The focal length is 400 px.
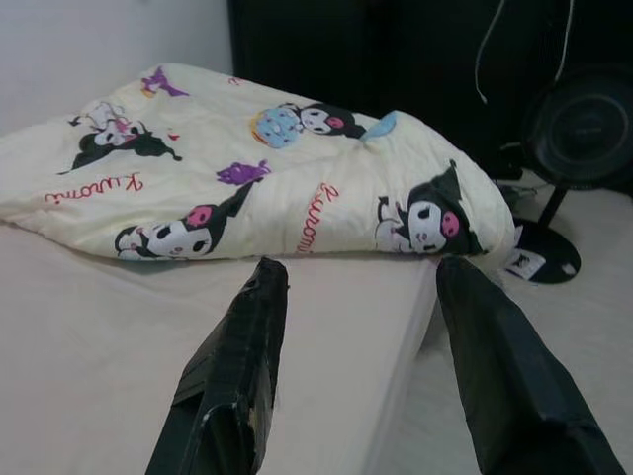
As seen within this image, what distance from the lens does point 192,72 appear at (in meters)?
1.038

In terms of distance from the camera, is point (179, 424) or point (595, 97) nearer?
point (179, 424)

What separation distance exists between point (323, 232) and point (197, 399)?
0.576 m

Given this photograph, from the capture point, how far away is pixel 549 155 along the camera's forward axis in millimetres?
1166

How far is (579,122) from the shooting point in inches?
44.24

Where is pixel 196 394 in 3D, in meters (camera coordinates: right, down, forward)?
(-0.020, 0.025, 0.065)

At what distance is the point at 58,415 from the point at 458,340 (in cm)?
52.7

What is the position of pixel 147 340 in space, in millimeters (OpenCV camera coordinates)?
(-228, 140, 541)

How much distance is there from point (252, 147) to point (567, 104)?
35.07 inches

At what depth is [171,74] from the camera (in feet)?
3.303

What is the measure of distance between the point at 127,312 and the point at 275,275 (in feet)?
1.802

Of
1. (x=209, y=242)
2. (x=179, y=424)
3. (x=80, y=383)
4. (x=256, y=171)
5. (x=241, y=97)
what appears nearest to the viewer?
(x=179, y=424)

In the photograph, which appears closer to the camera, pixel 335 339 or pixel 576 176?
pixel 335 339

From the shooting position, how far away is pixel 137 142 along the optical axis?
0.808 metres

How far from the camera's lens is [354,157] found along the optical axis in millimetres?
745

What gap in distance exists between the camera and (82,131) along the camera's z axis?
0.804m

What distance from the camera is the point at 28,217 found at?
664 mm

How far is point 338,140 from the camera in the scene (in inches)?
35.03

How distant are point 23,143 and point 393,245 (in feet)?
2.317

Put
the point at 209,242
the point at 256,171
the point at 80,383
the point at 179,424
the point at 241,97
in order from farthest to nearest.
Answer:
the point at 241,97 → the point at 256,171 → the point at 209,242 → the point at 80,383 → the point at 179,424

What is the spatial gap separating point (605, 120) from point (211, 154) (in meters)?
1.053

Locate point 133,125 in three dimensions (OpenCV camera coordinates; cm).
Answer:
(-38.7, -23.2, 84.6)

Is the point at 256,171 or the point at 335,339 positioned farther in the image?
the point at 256,171
